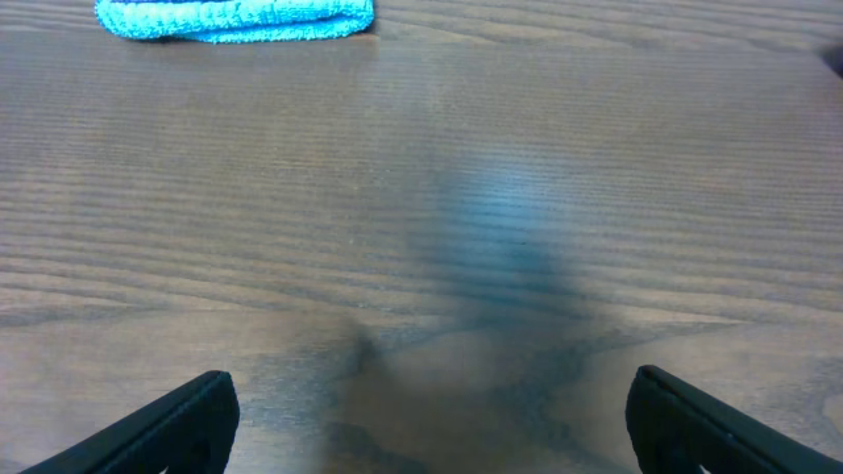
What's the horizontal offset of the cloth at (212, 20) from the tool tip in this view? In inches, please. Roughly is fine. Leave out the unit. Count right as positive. -5
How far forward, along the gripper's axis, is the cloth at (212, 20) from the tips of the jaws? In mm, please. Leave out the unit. 212
